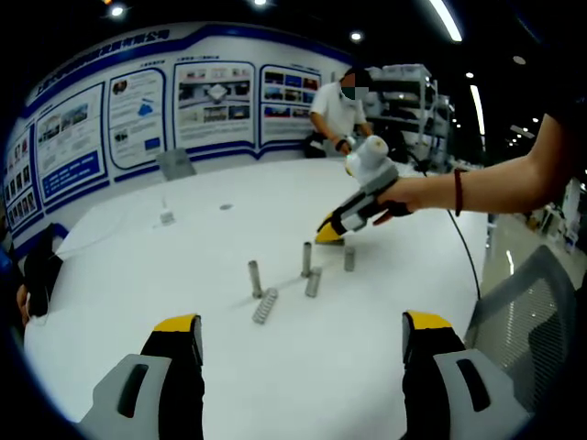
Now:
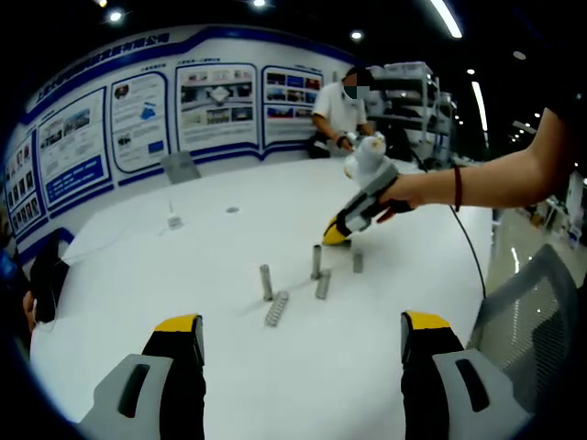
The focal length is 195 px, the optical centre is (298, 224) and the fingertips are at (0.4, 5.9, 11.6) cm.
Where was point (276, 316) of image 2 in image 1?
[264, 314]
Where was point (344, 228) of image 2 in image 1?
[339, 226]
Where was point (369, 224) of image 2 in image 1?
[365, 224]
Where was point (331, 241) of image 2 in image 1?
[324, 239]
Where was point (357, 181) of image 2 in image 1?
[358, 178]
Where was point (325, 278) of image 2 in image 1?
[315, 276]
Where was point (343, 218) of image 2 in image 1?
[339, 216]
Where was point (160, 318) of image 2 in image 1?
[159, 318]
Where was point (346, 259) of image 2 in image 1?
[338, 258]
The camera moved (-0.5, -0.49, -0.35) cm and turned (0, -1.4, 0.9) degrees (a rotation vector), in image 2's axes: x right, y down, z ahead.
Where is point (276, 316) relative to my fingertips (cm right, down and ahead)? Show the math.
Match in image 1: (264, 314)
Lens distortion: small
Without the rotation = (264, 314) rotated by (0, 1.4, -0.9) degrees = (270, 314)
Shift in x = 270 − 276 = -6 px, too small to triangulate
Depth ≈ 22.6 cm
Right of the camera ≈ -2.7 cm
Down from the camera ≈ 11.7 cm
Offset = (right, down, depth) − fingertips = (-2.7, 11.7, 22.6) − (0.4, 5.9, 11.6) = (-3.1, 5.8, 11.0) cm
Between the fingers? no
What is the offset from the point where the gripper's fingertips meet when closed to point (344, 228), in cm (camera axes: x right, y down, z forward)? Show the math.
Match in image 1: (339, 226)
Lens distortion: small
Without the rotation = (339, 226) rotated by (0, 1.4, -0.9) degrees = (344, 225)
Shift in y = 225 − 228 = -3 px, too small to triangulate
Depth ≈ 32.2 cm
Right of the camera ≈ 7.8 cm
Down from the camera ≈ 0.7 cm
Offset = (right, down, depth) − fingertips = (7.8, 0.7, 32.2) − (0.4, 5.9, 11.6) = (7.4, -5.2, 20.6) cm
Between the fingers? no
